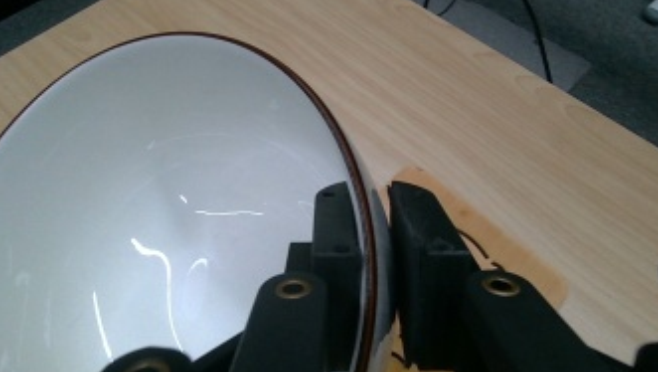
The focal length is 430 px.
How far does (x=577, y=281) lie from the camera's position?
0.287m

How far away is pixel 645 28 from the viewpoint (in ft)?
4.059

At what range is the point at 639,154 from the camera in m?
0.331

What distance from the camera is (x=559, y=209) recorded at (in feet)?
1.022

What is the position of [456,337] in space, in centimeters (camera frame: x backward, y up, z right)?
(-7.7, -2.7, 2.3)

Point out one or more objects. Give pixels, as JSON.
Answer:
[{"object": "brown square coaster", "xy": [474, 237]}]

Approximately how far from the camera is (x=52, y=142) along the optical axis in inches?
6.37

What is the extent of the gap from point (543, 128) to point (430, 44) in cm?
12.5

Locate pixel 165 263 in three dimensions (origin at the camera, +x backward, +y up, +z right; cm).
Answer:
(-18.1, -3.2, -6.8)

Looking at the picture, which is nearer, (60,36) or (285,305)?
(285,305)

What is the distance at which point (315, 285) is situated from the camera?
6.9 cm

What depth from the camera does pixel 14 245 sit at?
162mm

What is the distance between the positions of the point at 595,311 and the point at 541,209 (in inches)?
2.98

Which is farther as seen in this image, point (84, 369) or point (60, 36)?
point (60, 36)

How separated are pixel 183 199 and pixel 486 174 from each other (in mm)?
234

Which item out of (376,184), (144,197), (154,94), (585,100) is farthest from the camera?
(585,100)

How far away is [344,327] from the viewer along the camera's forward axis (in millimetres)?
76

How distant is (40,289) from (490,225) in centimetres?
26.4
